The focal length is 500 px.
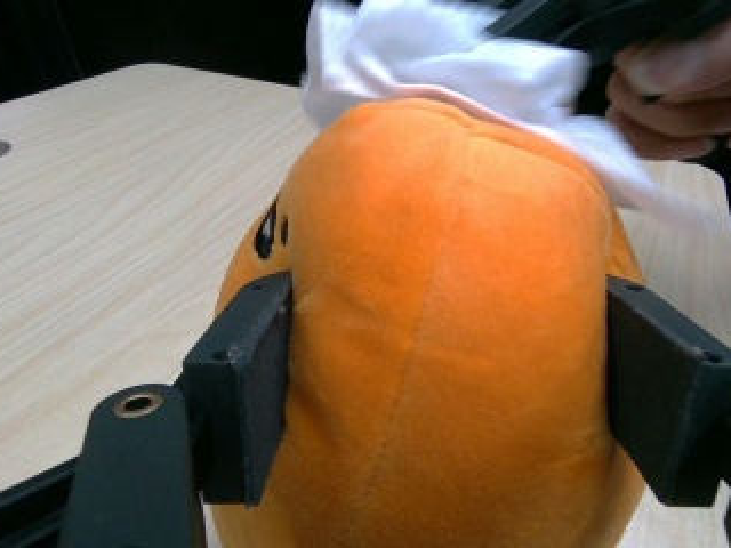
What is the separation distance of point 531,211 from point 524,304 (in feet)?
0.05

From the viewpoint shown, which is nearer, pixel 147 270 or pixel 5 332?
pixel 5 332

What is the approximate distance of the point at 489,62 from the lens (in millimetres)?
114

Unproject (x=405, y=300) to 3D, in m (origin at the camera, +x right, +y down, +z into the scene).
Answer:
(0.006, 0.004, 0.076)

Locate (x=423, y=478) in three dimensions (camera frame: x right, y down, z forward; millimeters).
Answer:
(9, 30, 72)

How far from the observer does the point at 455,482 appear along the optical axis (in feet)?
0.24

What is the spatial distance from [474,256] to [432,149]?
2.0cm

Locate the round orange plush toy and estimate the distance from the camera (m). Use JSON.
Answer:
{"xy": [448, 332], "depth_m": 0.074}

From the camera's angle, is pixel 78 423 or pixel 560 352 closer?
pixel 560 352

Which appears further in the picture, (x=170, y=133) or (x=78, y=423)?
(x=170, y=133)

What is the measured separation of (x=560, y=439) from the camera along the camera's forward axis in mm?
74

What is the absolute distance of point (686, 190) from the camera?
345mm

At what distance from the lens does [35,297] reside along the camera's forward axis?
0.25 meters

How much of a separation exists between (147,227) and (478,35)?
242mm

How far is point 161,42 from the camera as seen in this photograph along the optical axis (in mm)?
1318

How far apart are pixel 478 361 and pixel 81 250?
273mm

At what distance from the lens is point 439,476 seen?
7.2 cm

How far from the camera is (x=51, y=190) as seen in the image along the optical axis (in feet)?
1.10
